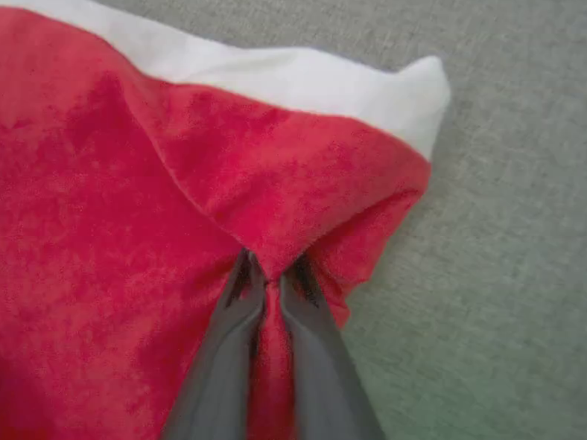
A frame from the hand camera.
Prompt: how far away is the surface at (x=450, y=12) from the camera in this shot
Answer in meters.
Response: 0.127 m

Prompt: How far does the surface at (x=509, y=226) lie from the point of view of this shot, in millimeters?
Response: 105 mm

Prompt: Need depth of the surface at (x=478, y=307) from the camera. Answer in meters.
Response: 0.100 m

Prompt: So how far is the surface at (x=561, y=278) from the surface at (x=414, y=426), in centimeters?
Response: 5.5 cm

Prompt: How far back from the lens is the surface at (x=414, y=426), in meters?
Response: 0.095 m

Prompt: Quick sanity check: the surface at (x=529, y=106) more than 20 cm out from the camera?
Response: No

